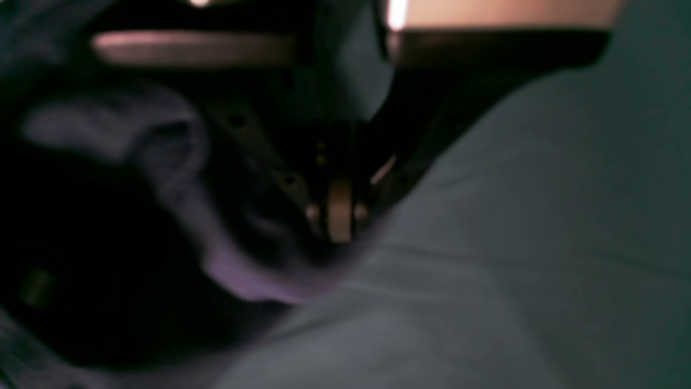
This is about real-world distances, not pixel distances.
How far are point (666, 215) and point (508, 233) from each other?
0.081 metres

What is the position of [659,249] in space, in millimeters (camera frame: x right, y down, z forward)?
(162, 29, 145)

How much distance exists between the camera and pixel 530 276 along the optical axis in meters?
0.149

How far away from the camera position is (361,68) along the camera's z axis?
15.4 cm

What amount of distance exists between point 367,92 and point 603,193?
13.0 cm

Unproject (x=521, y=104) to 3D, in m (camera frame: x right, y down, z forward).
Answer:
(0.091, -0.046, 0.149)

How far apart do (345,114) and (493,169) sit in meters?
0.085

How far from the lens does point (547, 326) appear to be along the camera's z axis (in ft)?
0.488

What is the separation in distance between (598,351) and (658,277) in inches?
1.94

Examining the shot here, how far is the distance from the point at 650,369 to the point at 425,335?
0.124 m

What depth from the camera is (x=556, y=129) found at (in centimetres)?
14.8

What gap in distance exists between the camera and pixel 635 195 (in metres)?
0.146

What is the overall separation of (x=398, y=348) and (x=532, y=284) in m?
0.076

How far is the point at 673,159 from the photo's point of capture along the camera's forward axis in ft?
0.474

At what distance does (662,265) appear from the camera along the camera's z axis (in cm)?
14.5

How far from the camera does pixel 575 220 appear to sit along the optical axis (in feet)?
0.485

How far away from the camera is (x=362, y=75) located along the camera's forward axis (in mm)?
154

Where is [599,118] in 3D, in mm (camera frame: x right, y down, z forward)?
(128, -38, 147)
